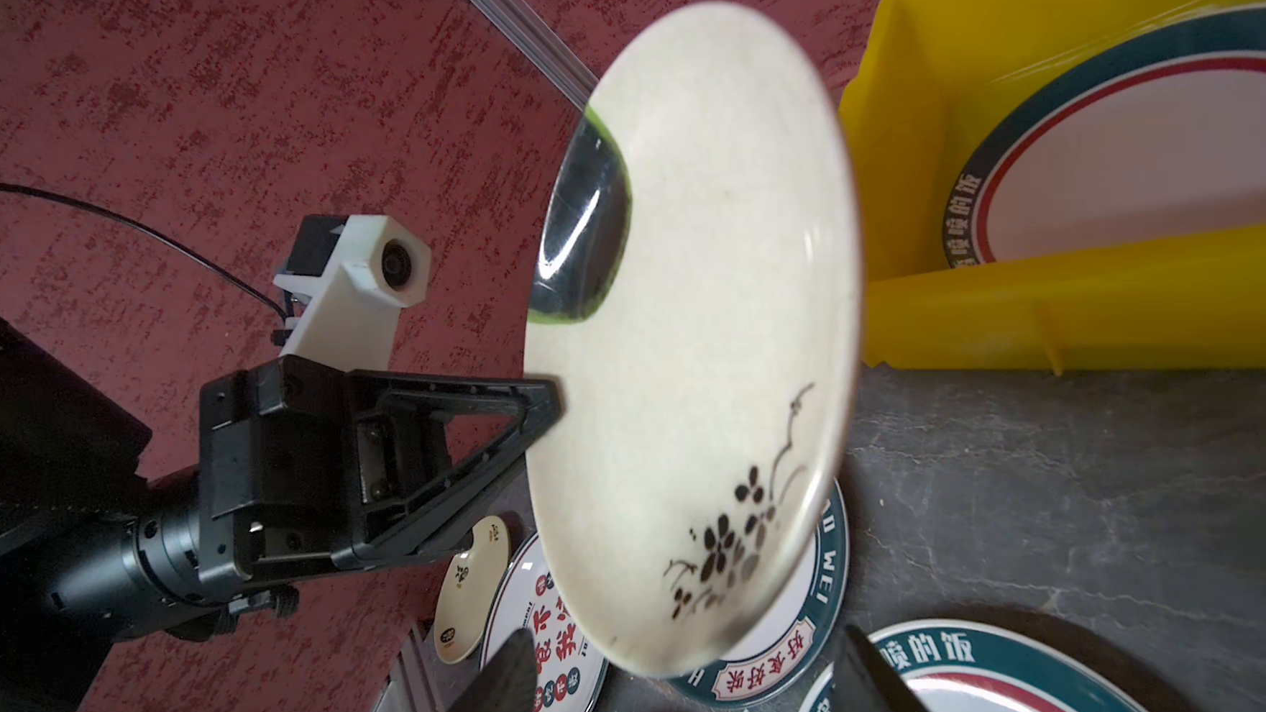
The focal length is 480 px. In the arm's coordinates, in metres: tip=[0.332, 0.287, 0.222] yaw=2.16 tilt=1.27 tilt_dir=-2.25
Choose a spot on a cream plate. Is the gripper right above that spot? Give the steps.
Cream plate: pixel (696, 285)
Where the gripper would land: (692, 665)
Gap right in the picture ~ 0.020 m
Gap up in the picture ~ 0.076 m
Picture right, in the arm's axes = (cos(yaw), sin(yaw)) = (cos(2.16), sin(2.16)) = (-0.556, 0.831)
Picture up, in the arm's axes = (-sin(yaw), cos(yaw)) = (-0.831, -0.556)
Move = gap right * picture right + gap up * picture up = 0.020 * (-0.556, 0.831) + 0.076 * (-0.831, -0.556) = (-0.074, -0.026) m
Goal = tip + move = (0.332, 0.287) + (-0.074, -0.026) = (0.258, 0.261) m
Distance to move = sqrt((-0.074)**2 + (-0.026)**2) = 0.078 m
Lined up (within 0.02 m)? 0.078 >= 0.02, so no
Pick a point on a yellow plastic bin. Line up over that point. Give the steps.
Yellow plastic bin: pixel (1248, 297)
Where the gripper would land: (692, 665)
Gap right in the picture ~ 0.138 m
Gap up in the picture ~ 0.107 m
Picture right, in the arm's axes = (cos(yaw), sin(yaw)) = (cos(2.16), sin(2.16)) = (-0.556, 0.831)
Picture up, in the arm's axes = (-sin(yaw), cos(yaw)) = (-0.831, -0.556)
Move = gap right * picture right + gap up * picture up = 0.138 * (-0.556, 0.831) + 0.107 * (-0.831, -0.556) = (-0.166, 0.055) m
Goal = tip + move = (0.332, 0.287) + (-0.166, 0.055) = (0.166, 0.342) m
Distance to move = sqrt((-0.166)**2 + 0.055**2) = 0.175 m
Already lined up (within 0.02 m)? 0.175 >= 0.02, so no
